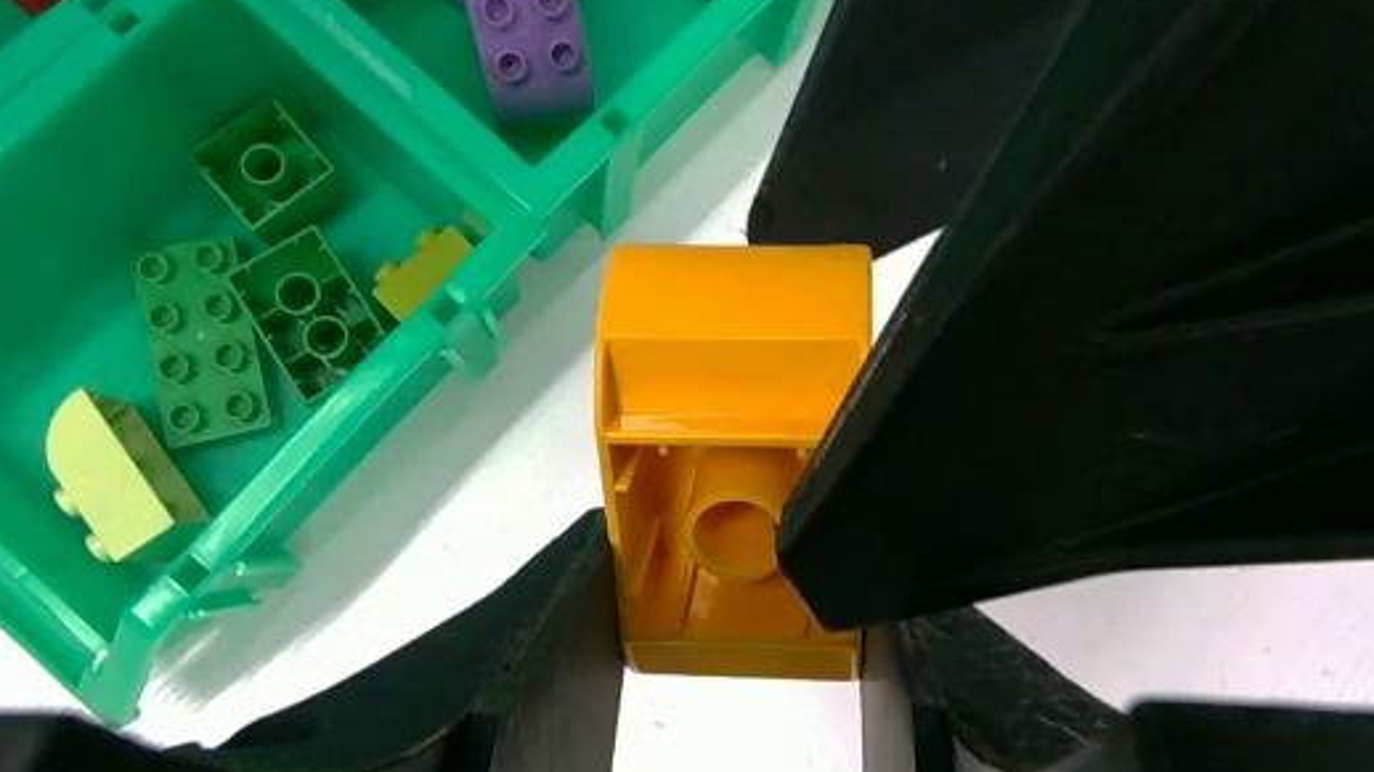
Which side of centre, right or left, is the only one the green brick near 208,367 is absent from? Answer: right
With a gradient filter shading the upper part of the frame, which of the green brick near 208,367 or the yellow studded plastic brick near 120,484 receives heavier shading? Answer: the green brick
